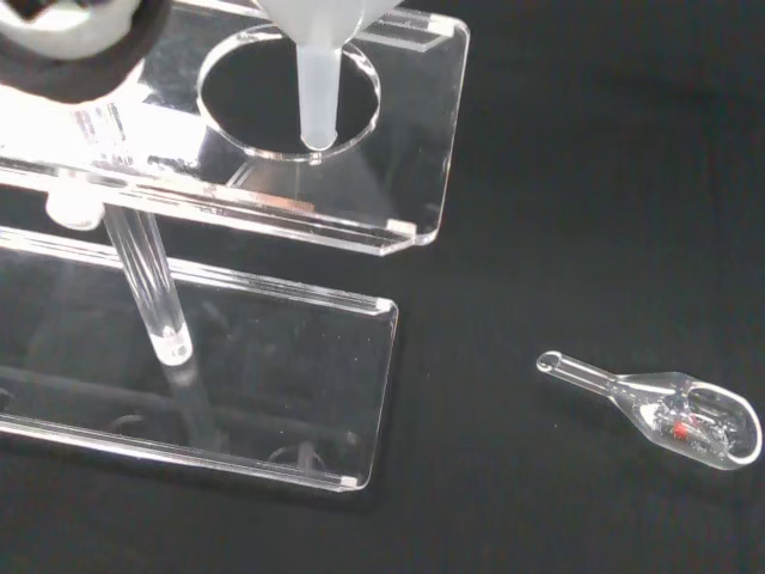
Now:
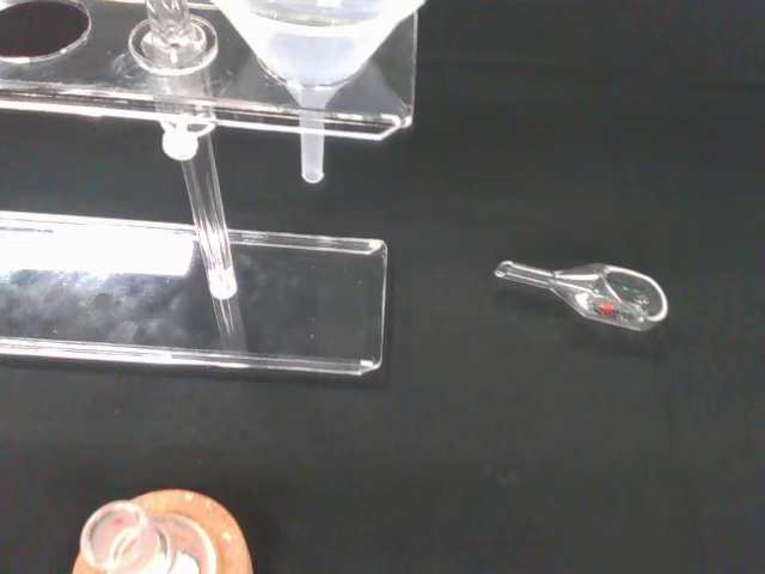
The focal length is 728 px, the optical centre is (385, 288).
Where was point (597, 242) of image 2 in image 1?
[674, 330]
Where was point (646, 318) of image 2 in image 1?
[731, 456]
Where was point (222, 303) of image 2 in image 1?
[173, 369]
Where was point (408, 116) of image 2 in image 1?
[429, 232]
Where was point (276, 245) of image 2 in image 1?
[256, 291]
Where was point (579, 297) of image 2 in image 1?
[645, 411]
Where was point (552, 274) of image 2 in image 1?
[614, 378]
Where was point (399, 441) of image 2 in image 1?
out of view
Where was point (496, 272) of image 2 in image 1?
[539, 363]
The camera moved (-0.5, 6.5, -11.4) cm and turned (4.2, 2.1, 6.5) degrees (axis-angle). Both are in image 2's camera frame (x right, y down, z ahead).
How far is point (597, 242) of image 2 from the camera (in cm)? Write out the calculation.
Same point in image 1: (674, 330)
Lens distortion: small
Corrected for the turn = (674, 330) rotated by (-4.2, -2.1, -6.5) degrees = (651, 351)
Disparity in y = 351 − 242 = 109 px
Pixels from centre = 351 − 288 = 63 px
Depth = (focal length × move down − pixels from centre × move ahead) / disparity = (728 × 6.5 − 63 × (-11.4)) / 109 = (4732 − (-718.2)) / 109 = 5450.2 / 109 = 50.0 cm
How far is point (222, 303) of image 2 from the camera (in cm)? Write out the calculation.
Same point in image 1: (173, 369)
Lens distortion: small
Corrected for the turn = (173, 369) rotated by (-4.2, -2.1, -6.5) degrees = (155, 450)
Disparity in y = 450 − 303 = 147 px
Pixels from centre = 450 − 288 = 162 px
Depth = (focal length × move down − pixels from centre × move ahead) / disparity = (728 × 6.5 − 162 × (-11.4)) / 147 = (4732 − (-1846.8)) / 147 = 6578.8 / 147 = 44.8 cm
